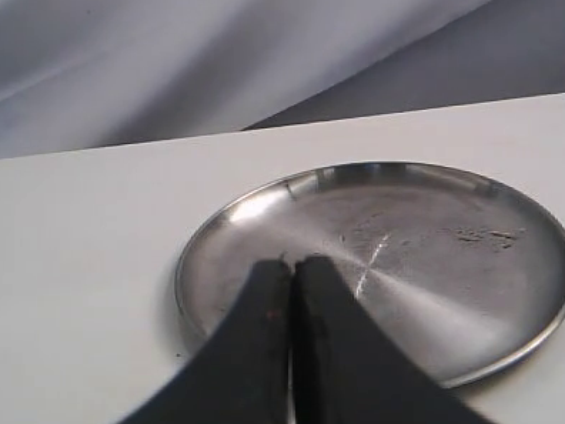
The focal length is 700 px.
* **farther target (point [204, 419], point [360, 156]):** Point [360, 156].
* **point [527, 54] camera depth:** 95.7 centimetres.
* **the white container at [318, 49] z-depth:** White container not visible.
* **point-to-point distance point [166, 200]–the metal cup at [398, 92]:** Not in the image.
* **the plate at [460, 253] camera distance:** 44.0 centimetres.
